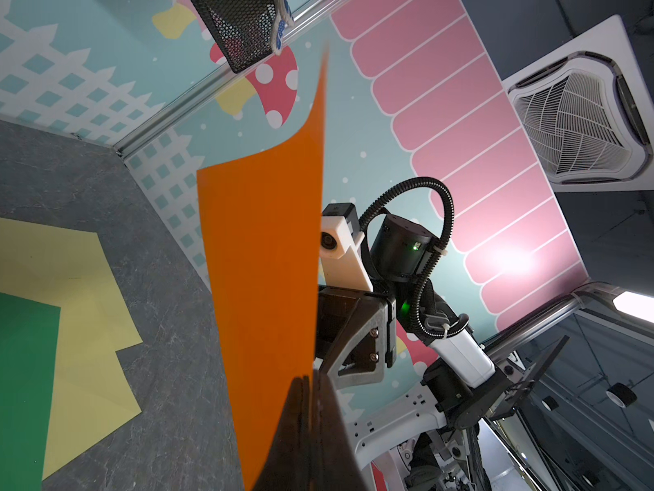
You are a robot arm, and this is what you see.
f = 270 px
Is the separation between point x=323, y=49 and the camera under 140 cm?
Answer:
Yep.
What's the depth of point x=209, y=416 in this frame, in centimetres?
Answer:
About 45.9 cm.
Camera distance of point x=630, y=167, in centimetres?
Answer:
About 170.5 cm.
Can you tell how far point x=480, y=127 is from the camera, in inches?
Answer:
About 30.1 in.
